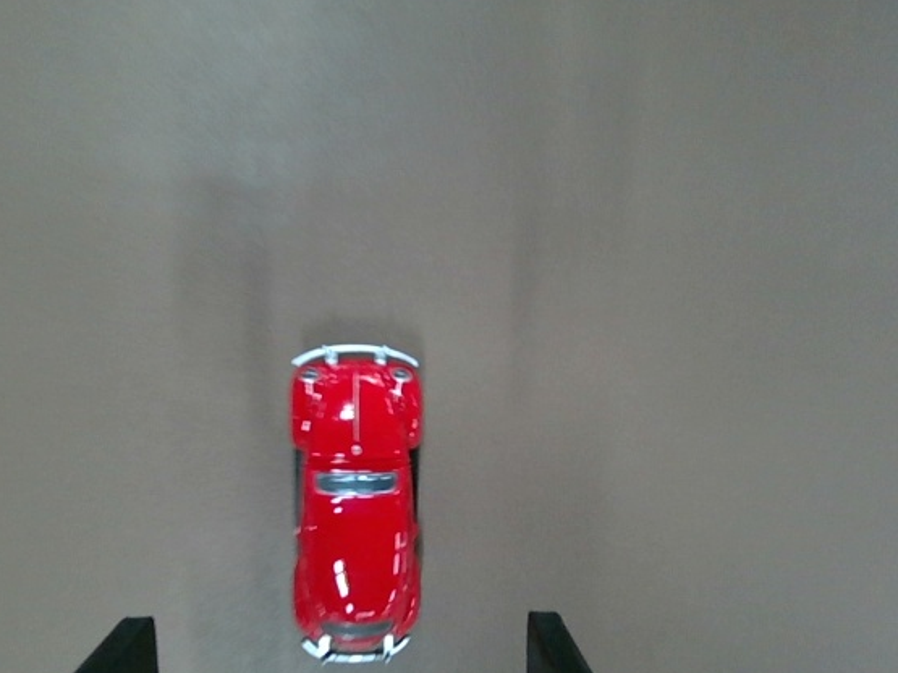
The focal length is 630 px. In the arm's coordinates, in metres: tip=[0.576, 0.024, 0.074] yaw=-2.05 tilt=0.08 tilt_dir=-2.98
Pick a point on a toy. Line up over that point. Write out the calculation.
Toy: pixel (356, 507)
Going straight down, the gripper lands at: (347, 573)
Offset right in the picture ≈ 0.004 m
Offset up in the picture ≈ 0.021 m
Picture right, in the arm's axes = (cos(yaw), sin(yaw)) = (cos(-2.05), sin(-2.05)) = (-0.461, -0.887)
Picture up, in the arm's axes = (-sin(yaw), cos(yaw)) = (0.887, -0.461)
Move = offset right × picture right + offset up × picture up = 0.004 × (-0.461, -0.887) + 0.021 × (0.887, -0.461) = (0.017, -0.013) m
Goal = tip + move = (0.576, 0.024) + (0.017, -0.013) = (0.593, 0.011) m
Length of the move = √(0.017² + (-0.013)²) = 0.021 m
Lined up before the move (within 0.02 m)? 0.021 ≥ 0.02, so no
